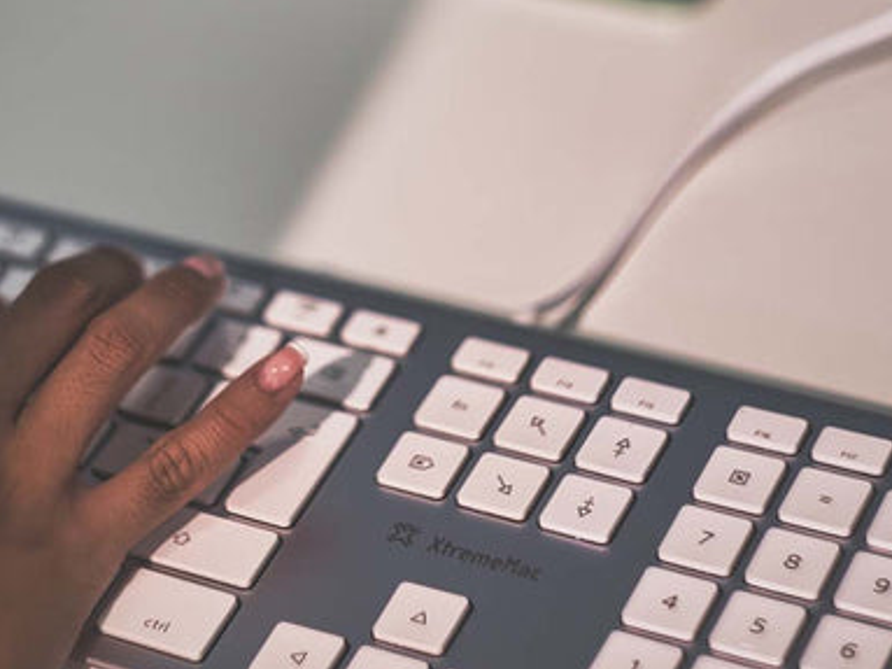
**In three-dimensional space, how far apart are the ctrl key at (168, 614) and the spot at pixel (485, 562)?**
0.070 metres

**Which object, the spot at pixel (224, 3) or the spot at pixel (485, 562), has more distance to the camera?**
the spot at pixel (224, 3)

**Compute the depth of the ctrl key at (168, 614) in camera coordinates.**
0.727 metres

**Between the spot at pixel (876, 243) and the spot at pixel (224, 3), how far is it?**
0.214 metres

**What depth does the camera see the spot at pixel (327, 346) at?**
0.782 metres

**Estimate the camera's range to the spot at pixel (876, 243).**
0.812 metres

